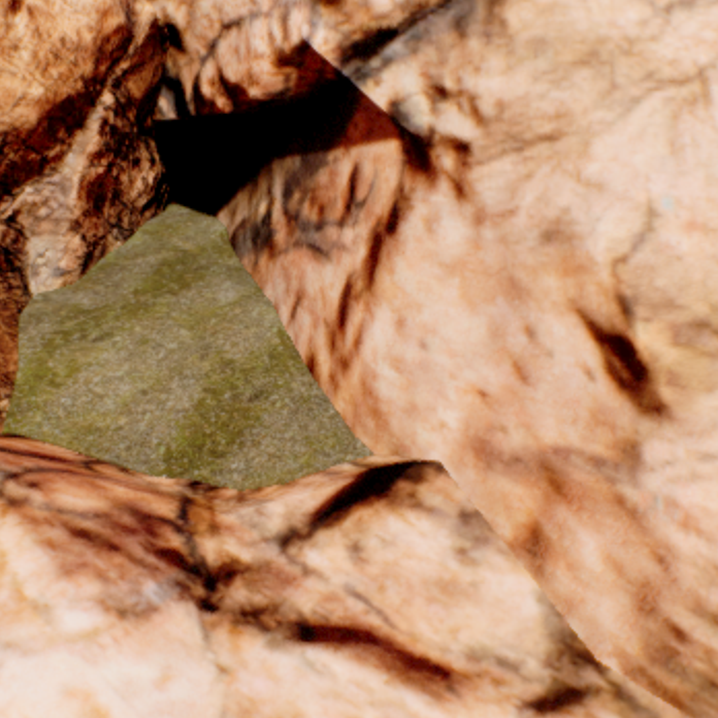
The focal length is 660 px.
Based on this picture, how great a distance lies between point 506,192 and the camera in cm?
837

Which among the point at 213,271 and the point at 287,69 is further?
the point at 213,271

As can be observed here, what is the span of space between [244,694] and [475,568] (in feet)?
9.82

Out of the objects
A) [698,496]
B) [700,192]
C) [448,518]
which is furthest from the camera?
[448,518]

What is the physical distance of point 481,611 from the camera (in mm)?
7659

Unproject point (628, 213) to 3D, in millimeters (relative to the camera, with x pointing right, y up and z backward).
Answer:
(2783, 1571, -7530)

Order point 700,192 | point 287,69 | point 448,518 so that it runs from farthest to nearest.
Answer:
1. point 287,69
2. point 448,518
3. point 700,192

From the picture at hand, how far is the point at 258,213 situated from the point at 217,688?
9.33 meters

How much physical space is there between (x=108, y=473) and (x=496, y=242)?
230 inches

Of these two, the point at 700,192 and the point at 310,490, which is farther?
the point at 310,490

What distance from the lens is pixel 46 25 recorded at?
30.7ft

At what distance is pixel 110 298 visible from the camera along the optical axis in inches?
478

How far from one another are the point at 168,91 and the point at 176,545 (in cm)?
990

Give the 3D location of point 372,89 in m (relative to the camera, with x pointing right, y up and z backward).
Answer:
(0.14, 3.88, -9.48)

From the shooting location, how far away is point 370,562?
7896 millimetres

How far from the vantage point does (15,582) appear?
20.0 ft

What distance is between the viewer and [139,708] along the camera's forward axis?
582 centimetres

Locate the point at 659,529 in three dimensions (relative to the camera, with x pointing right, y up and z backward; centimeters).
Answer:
(285, -164, -709)

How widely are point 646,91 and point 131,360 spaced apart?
8.23 m

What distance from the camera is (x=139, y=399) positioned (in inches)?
403

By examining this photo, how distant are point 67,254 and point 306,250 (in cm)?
481

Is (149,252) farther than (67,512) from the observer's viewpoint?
Yes

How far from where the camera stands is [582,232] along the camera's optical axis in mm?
7778
